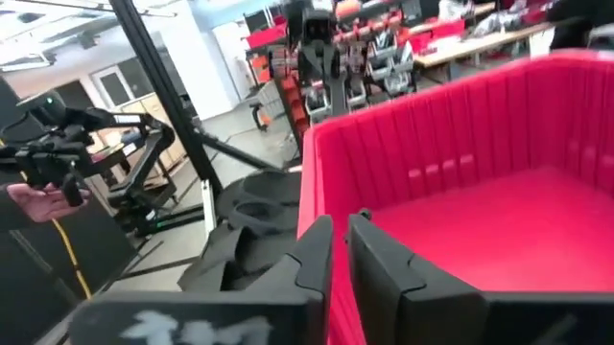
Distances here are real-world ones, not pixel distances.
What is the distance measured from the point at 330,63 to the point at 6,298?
7.779 ft

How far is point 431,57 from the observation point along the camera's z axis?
2.191 metres

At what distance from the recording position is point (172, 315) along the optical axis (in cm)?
3.5

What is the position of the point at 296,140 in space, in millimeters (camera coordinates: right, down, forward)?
(-101, -306, 2802)

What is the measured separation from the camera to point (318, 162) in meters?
0.414

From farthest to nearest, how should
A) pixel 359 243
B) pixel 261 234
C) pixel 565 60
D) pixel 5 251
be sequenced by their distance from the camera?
pixel 5 251 > pixel 261 234 > pixel 565 60 > pixel 359 243

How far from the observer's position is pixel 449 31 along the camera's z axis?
7.978 ft

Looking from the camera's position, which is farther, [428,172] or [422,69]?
[422,69]

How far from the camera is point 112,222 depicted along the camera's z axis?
2392 millimetres

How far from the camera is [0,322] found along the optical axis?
5.771ft

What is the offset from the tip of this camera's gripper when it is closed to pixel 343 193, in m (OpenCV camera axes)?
(0.053, 0.015, 0.441)

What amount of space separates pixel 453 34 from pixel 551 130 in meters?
2.322

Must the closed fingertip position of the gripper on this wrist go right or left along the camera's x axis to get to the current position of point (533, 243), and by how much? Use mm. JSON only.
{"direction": "right", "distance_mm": 289}

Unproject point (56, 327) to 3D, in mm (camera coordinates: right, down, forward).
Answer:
(-1608, 976, 1958)

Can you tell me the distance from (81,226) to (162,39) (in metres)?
3.953

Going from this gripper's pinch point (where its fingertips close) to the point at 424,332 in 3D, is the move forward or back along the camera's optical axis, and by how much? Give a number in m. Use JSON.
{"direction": "back", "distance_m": 0.059}

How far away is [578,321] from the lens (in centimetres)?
3.5

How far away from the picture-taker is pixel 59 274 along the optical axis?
201.9 cm

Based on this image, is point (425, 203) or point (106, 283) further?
point (106, 283)

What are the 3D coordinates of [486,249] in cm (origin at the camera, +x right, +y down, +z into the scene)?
(24.8, 10.5, 42.7)

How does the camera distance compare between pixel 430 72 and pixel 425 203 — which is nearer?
pixel 425 203

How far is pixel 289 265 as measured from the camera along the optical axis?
6.7cm

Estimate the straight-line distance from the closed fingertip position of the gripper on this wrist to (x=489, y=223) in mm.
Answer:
448

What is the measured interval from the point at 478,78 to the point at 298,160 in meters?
2.478

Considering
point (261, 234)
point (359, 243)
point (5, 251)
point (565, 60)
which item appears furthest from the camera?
point (5, 251)

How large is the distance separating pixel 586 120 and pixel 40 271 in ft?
8.757

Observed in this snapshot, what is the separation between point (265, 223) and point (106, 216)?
2.269 meters
